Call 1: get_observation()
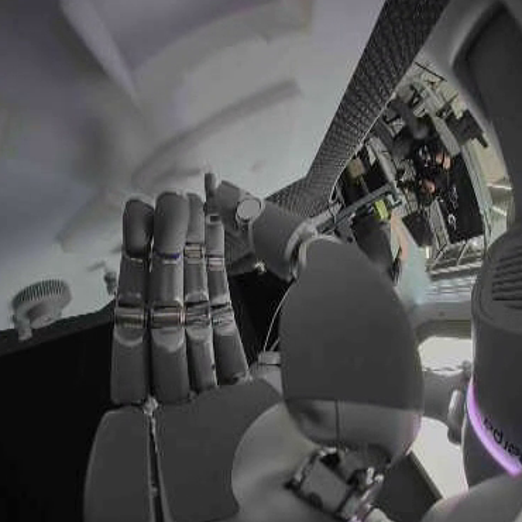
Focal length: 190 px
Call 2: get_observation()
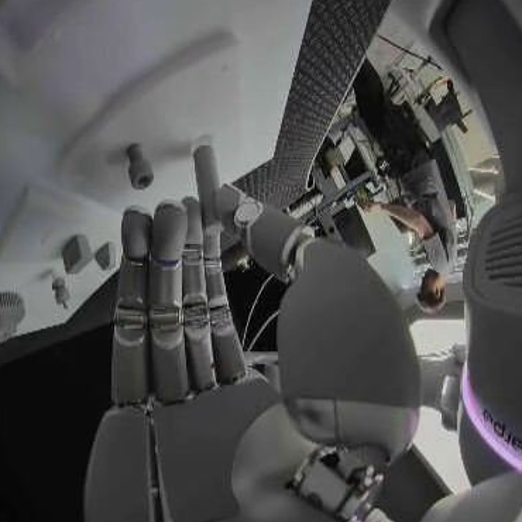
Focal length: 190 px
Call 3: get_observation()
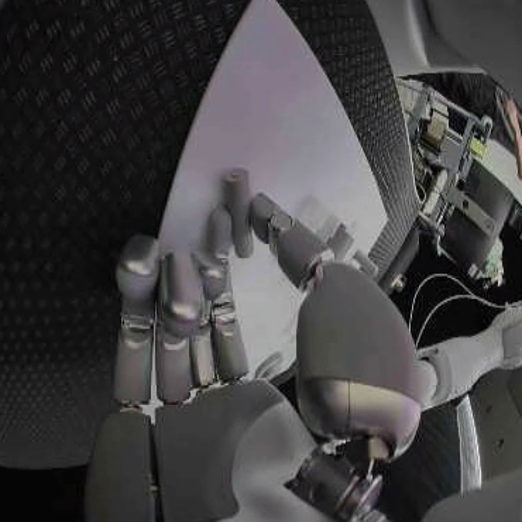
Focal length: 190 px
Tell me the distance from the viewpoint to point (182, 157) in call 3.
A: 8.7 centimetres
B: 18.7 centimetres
A
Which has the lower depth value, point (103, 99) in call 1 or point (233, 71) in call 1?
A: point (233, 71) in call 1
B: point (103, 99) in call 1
B
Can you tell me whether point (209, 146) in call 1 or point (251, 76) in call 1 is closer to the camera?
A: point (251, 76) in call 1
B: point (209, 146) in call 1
A
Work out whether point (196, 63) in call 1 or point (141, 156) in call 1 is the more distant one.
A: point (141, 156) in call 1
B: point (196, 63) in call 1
A
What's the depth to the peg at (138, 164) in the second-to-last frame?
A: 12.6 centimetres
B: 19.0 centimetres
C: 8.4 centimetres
C
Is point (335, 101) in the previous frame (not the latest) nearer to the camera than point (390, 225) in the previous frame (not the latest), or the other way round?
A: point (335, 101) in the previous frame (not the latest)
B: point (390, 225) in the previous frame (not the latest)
A
